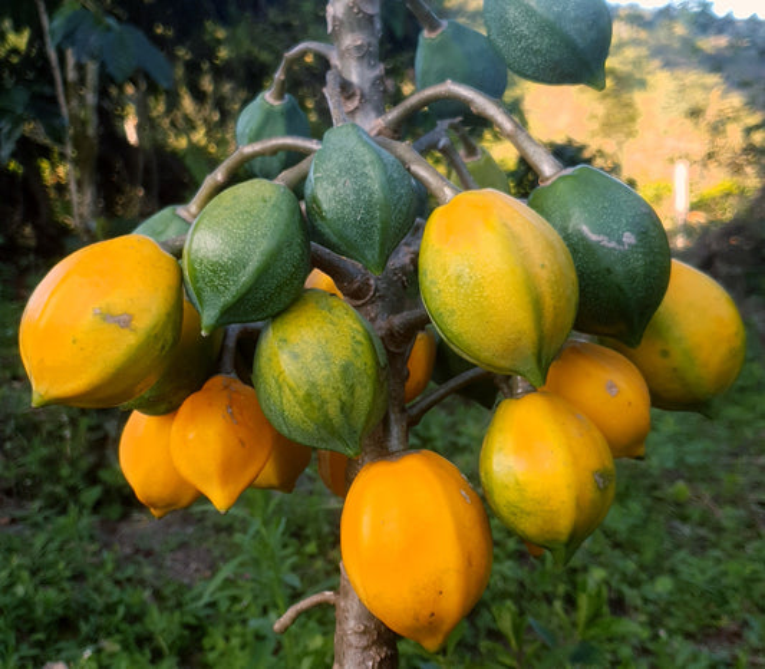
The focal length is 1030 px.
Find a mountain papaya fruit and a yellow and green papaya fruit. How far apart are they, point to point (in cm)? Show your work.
Mountain papaya fruit: at (497, 283), depth: about 50.7 cm
Yellow and green papaya fruit: at (322, 373), depth: about 53.0 cm
Offset across the image: about 9.8 cm
Depth offset = 53.0 - 50.7 = 2.3 cm
Total distance = sqrt(offset across the image^2 + depth offset^2) = sqrt(9.8^2 + 2.3^2) = 10.1 cm
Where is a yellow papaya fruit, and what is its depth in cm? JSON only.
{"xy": [415, 544], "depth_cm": 52.8}
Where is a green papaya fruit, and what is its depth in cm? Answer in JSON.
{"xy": [609, 250], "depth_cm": 54.7}
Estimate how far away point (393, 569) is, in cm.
52.8
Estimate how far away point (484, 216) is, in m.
0.517
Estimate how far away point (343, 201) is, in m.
0.537
